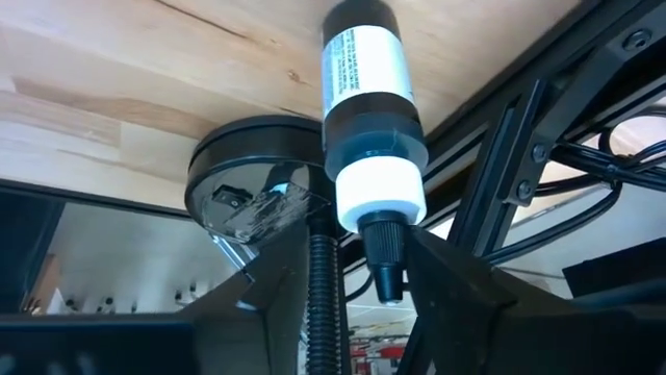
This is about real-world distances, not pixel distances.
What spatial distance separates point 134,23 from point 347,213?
126mm

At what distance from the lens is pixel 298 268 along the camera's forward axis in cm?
8.4

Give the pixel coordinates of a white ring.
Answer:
[380,191]

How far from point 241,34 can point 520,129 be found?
0.461ft

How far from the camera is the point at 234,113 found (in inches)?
7.71

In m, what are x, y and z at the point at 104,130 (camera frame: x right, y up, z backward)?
(-0.136, 0.033, -0.200)

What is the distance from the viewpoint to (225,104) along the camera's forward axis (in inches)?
7.47

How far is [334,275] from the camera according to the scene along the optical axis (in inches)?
9.02

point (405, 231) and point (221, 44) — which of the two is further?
point (221, 44)

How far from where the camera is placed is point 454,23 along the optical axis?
15.7 cm

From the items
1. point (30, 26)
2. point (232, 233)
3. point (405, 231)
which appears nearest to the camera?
point (405, 231)

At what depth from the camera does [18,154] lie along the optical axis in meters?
0.21

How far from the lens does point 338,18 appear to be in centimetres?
14.1

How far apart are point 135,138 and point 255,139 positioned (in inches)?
3.09

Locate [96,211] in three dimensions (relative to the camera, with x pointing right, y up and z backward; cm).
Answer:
(-19.5, -2.1, -27.7)

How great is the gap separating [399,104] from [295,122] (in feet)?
0.31

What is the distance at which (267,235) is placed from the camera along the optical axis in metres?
0.26

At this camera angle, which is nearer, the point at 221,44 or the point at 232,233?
the point at 221,44
